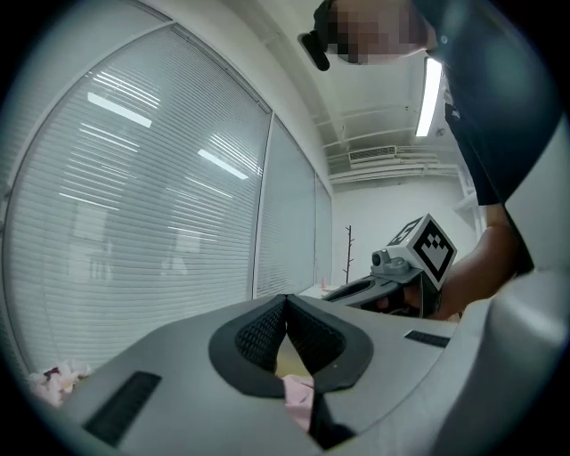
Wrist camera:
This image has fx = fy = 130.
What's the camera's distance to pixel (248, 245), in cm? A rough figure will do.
78
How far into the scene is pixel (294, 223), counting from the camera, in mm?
1244
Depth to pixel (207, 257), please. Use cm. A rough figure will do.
56
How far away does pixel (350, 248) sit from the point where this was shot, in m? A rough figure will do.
2.51
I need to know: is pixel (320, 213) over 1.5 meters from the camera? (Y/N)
Y
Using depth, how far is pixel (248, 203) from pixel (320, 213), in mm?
1406
